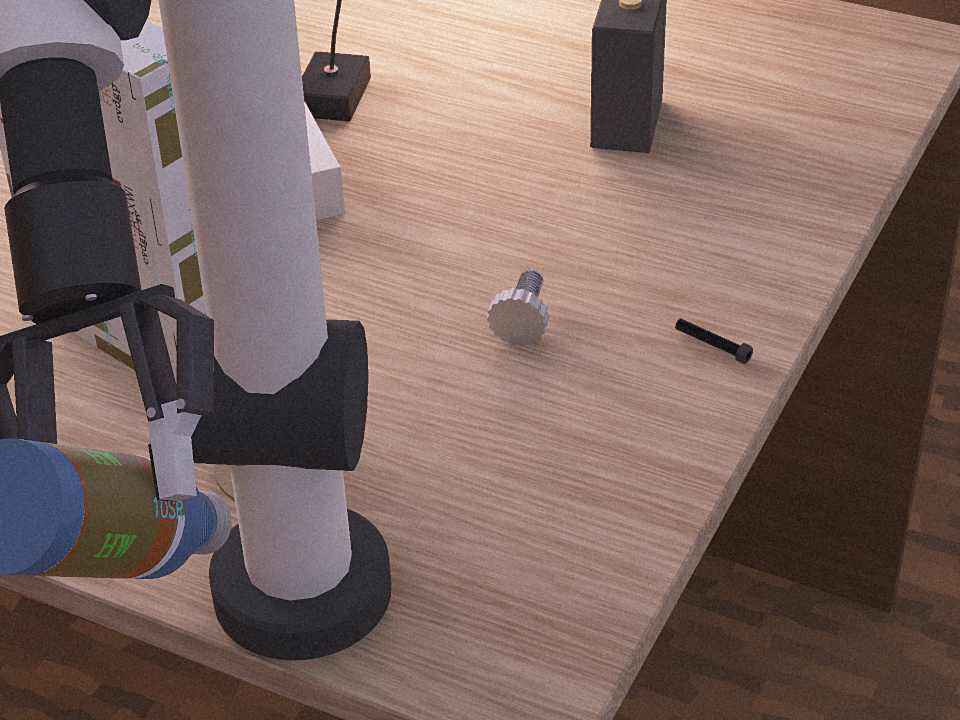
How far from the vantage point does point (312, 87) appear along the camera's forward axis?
1724 millimetres

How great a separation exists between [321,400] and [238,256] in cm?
11.1

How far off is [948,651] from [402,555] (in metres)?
1.229

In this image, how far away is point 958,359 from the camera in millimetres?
2749

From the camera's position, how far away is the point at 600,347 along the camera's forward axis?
1.469 m

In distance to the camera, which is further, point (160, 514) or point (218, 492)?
point (218, 492)

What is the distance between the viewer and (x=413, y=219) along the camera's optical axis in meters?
1.607

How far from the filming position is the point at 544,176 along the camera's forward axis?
1652mm

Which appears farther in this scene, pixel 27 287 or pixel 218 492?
pixel 218 492

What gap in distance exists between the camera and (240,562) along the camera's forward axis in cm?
125.2

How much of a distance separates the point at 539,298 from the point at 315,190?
25.3 cm

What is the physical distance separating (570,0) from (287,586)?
2.881ft

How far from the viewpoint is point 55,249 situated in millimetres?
810

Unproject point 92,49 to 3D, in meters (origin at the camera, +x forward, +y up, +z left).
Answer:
(0.839, 0.141, 0.176)

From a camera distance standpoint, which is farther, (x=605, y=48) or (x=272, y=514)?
(x=605, y=48)

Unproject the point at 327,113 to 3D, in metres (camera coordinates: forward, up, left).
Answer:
(1.725, 0.231, 0.143)

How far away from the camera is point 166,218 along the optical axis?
130.9 centimetres
